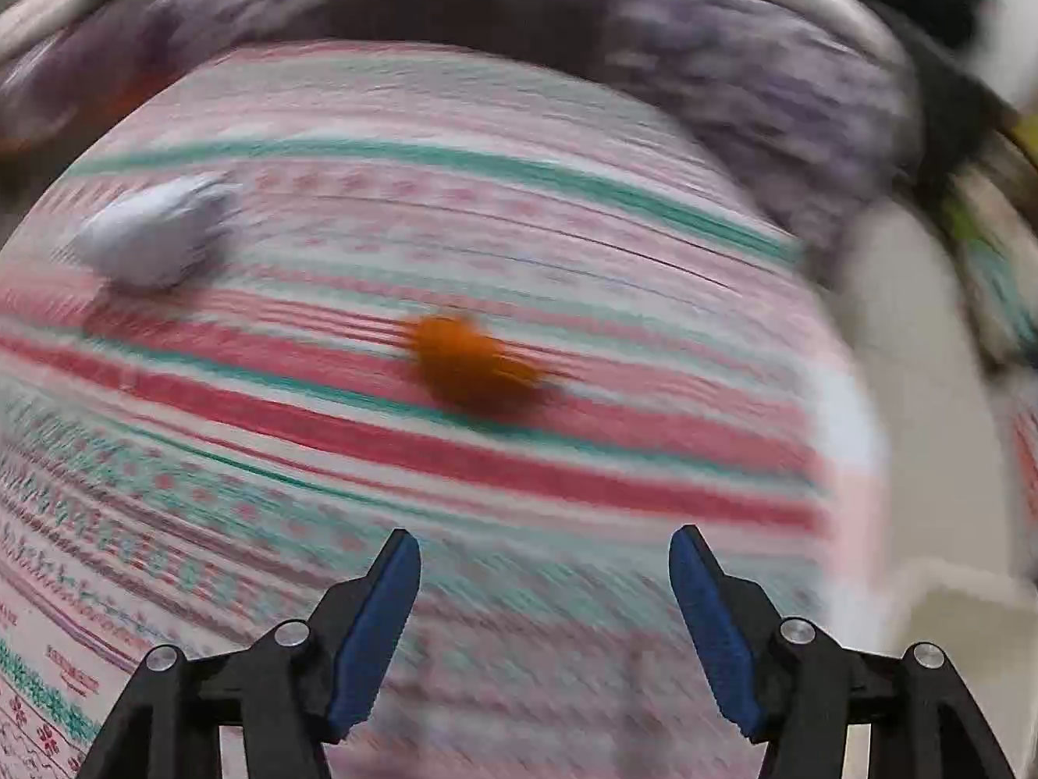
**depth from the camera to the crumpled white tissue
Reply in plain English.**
Its depth is about 15 centimeters.

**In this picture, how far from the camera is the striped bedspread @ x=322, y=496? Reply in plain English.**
16 centimeters or so.

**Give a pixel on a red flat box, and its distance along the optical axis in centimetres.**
No red flat box in view, so I can't say.

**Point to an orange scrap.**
x=467, y=368

